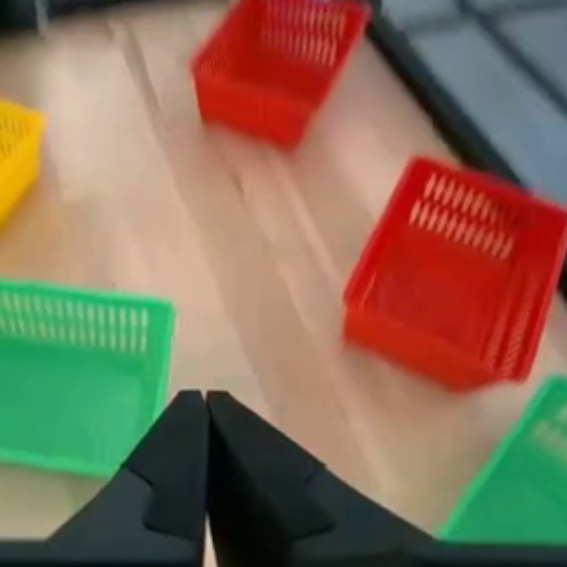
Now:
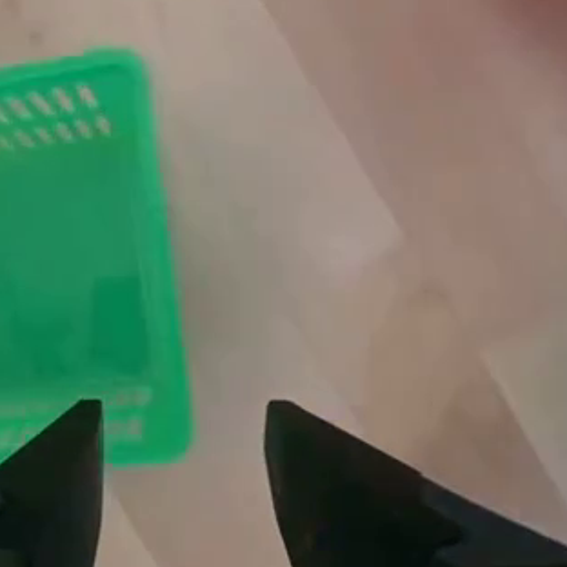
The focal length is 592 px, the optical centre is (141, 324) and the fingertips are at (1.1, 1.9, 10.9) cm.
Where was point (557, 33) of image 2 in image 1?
[357, 366]
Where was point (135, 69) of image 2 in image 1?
[172, 311]
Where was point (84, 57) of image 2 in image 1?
[150, 297]
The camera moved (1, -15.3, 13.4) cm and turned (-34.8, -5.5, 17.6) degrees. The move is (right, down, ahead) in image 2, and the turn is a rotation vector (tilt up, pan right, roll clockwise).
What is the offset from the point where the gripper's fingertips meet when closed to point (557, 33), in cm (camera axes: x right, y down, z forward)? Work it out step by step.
Match in image 1: (357, 366)
Lens distortion: small
With the camera's turn undone = (357, 366) rotated by (34.8, 5.5, -17.6) degrees = (416, -134)
Shift in y = -134 - 33 = -167 px
Pixels from centre = -134 - 324 = -458 px
Depth = (focal length * move down - pixels from centre * move ahead) / shift = (592 * (-15.3) - (-458) * 13.4) / (-167) = (-9057.6 - (-6137.2)) / (-167) = -2920.4 / (-167) = 17.5 cm
Right of the camera: about 12.5 cm
Down from the camera: about -8.7 cm
From the fingertips = (right, down, depth) - fingertips = (12.5, -8.7, 17.5) - (1.1, 1.9, 10.9) = (11.4, -10.6, 6.6) cm
Between the fingers? no
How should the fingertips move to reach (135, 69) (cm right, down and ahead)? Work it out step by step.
Match in image 1: (172, 311)
Lens distortion: small
With the camera's turn undone = (172, 311) rotated by (34.8, 5.5, -17.6) degrees = (172, -126)
Shift in y = -126 - 69 = -195 px
Pixels from centre = -126 - 324 = -450 px
Depth = (focal length * move down - pixels from centre * move ahead) / shift = (592 * (-15.3) - (-450) * 13.4) / (-195) = (-9057.6 - (-6030)) / (-195) = -3027.6 / (-195) = 15.5 cm
Right of the camera = (x - centre x) * depth / focal length = (135 - 141) * 15.5 / 592 = -0.2 cm
Down from the camera = (y - centre y) * depth / focal length = (69 - 324) * 15.5 / 592 = -6.7 cm
From the fingertips = (right, down, depth) - fingertips = (-0.2, -6.7, 15.5) - (1.1, 1.9, 10.9) = (-1.3, -8.6, 4.6) cm
Between the fingers? no
